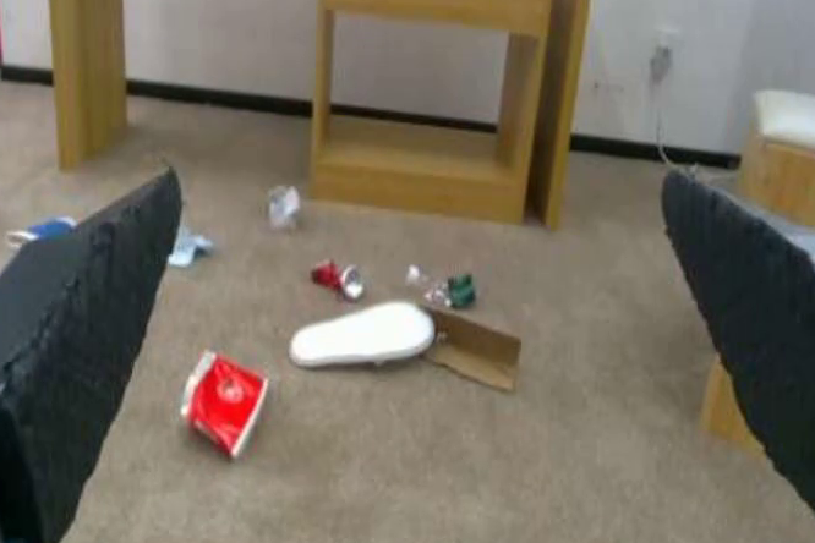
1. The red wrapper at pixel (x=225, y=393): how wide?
Best guess: 4.3 inches.
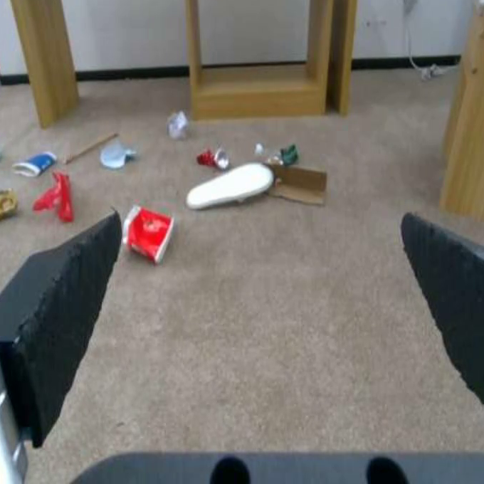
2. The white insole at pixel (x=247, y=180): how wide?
Best guess: 3.2 inches.
